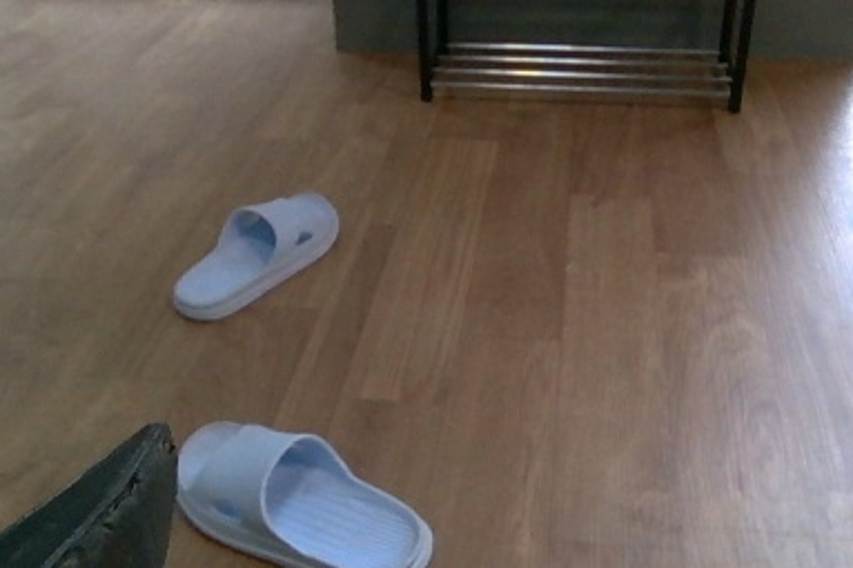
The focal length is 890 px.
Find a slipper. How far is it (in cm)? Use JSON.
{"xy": [261, 491], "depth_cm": 69.0}
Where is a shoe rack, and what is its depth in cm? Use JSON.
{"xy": [707, 67], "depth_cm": 157.4}
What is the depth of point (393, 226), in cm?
113.6
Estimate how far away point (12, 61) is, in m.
1.654
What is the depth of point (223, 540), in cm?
70.7
